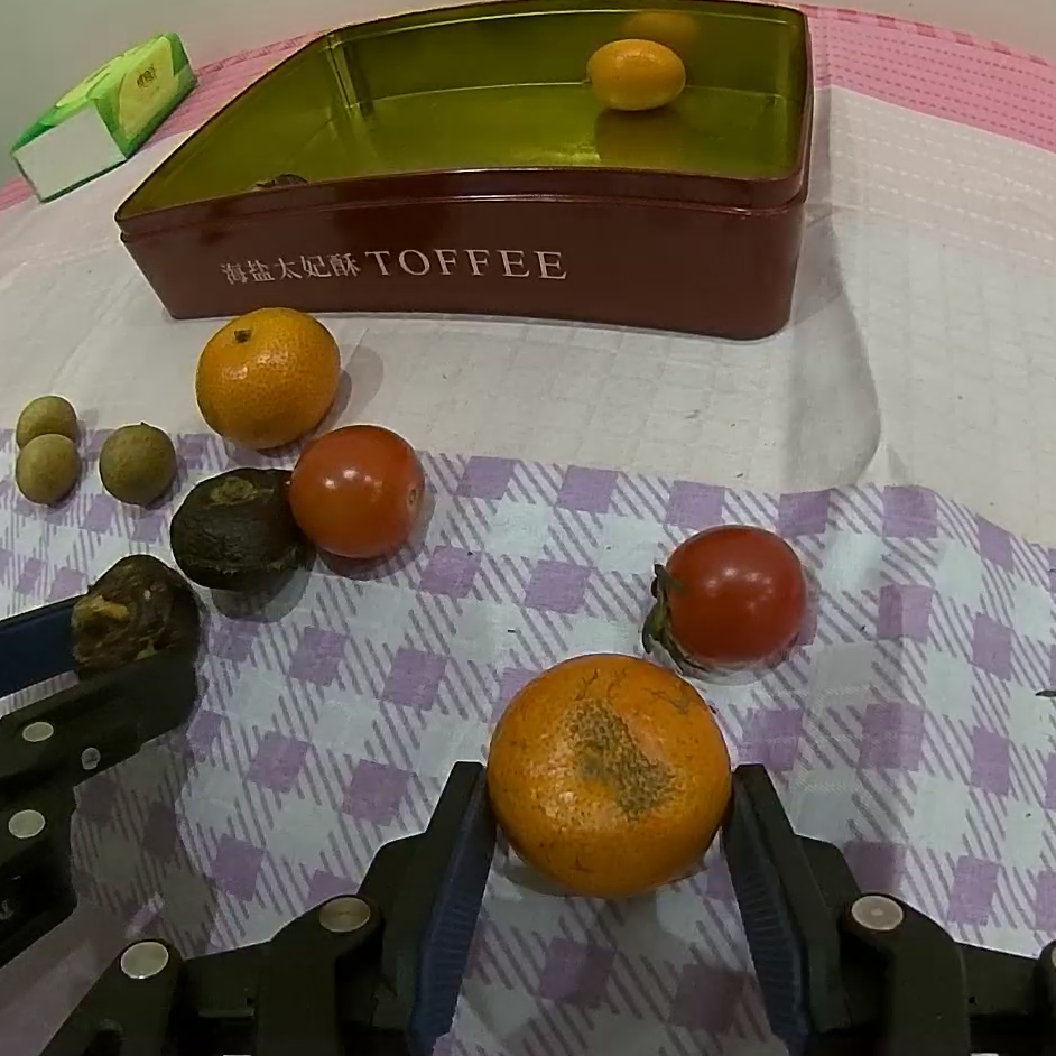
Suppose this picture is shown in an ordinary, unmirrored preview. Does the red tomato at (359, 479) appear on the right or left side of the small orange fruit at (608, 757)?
left
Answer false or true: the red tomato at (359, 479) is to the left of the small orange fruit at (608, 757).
true
